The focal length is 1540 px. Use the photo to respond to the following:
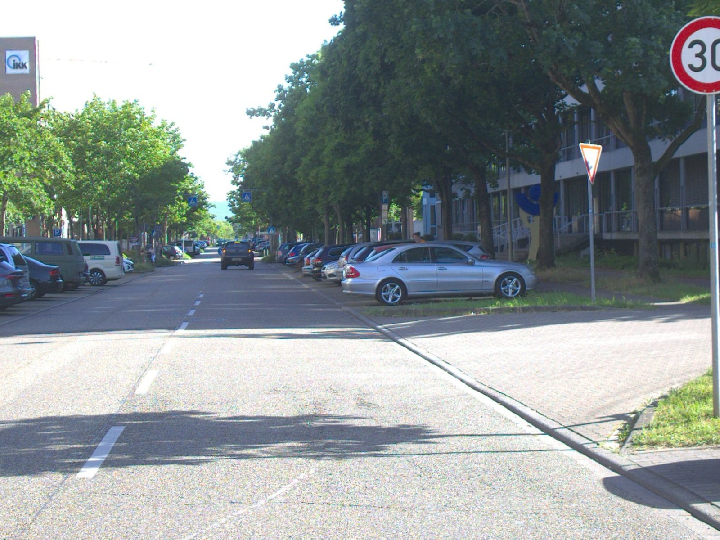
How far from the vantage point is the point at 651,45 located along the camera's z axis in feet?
102

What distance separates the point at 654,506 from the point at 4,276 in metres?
28.7

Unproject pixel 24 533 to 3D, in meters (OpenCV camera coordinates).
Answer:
(-1.84, 1.44, 8.43)

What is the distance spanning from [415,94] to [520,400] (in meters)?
24.2

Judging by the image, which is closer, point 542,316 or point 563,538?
point 563,538

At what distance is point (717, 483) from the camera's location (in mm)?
9745

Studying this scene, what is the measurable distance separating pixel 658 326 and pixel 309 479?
46.6ft

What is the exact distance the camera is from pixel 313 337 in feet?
84.2

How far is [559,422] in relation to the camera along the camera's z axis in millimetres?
13500

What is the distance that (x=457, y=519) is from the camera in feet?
28.9

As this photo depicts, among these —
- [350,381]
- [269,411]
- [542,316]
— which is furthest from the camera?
[542,316]

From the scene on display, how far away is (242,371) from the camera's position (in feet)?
62.2

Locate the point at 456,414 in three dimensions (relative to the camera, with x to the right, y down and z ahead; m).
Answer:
(0.89, 1.33, 14.28)

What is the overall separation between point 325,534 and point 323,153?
191 feet

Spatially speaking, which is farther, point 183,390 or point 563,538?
point 183,390

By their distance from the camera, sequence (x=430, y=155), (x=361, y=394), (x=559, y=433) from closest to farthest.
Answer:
(x=559, y=433)
(x=361, y=394)
(x=430, y=155)

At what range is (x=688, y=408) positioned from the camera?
12.6m

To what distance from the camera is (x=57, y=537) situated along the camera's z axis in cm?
831

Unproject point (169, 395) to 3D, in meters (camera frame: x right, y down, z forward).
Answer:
(-2.00, 1.31, 16.15)

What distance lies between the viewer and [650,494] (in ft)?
32.0

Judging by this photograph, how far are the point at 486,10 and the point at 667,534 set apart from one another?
30231mm

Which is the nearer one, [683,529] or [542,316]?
[683,529]

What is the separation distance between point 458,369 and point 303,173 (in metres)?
52.8
